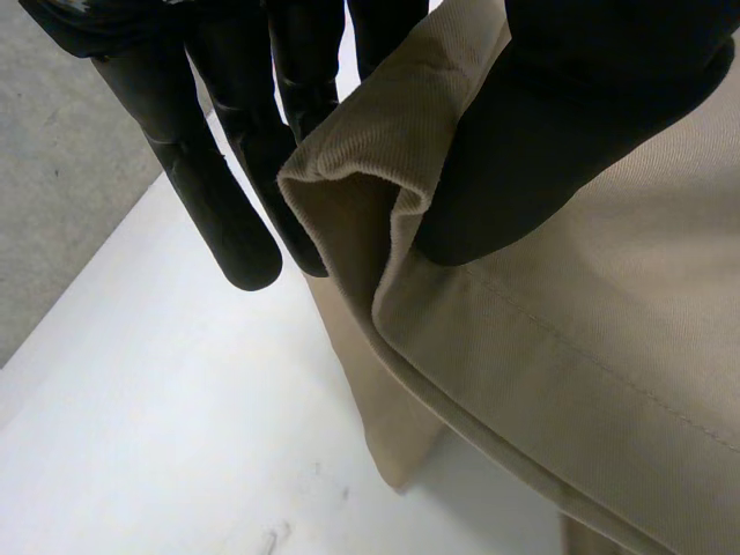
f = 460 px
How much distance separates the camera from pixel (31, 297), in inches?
Around 24.6 in
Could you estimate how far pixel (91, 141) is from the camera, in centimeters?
Around 61.5 cm
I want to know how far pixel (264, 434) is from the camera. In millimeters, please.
Around 280 mm
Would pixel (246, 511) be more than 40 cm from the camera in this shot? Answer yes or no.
No
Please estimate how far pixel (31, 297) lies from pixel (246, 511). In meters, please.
Around 0.554 m
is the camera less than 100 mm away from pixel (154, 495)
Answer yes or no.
No
